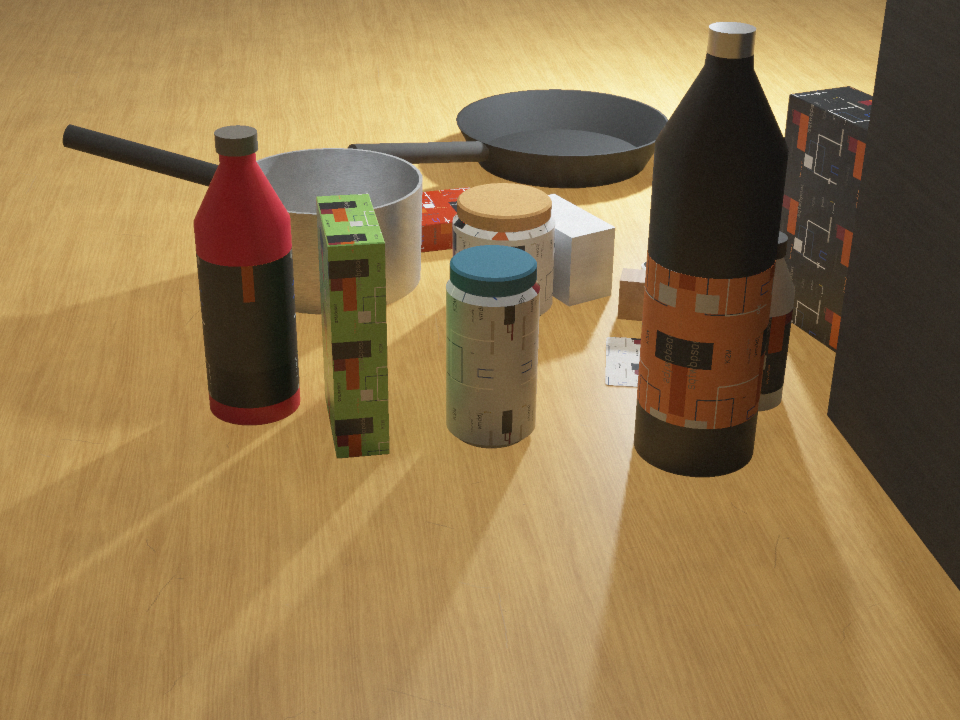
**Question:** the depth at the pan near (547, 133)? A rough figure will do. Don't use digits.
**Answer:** one hundred sixty-seven centimetres

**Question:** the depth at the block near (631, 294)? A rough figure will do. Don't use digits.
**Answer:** one hundred twenty-two centimetres

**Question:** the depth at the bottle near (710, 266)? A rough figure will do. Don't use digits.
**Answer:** ninety-three centimetres

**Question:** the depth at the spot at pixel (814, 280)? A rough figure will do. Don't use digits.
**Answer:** one hundred nineteen centimetres

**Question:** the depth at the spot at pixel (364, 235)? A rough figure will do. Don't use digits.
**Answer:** ninety-six centimetres

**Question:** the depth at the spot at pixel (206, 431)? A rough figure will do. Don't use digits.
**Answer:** one hundred five centimetres

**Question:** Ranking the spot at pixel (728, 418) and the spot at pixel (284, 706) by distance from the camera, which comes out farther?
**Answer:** the spot at pixel (728, 418)

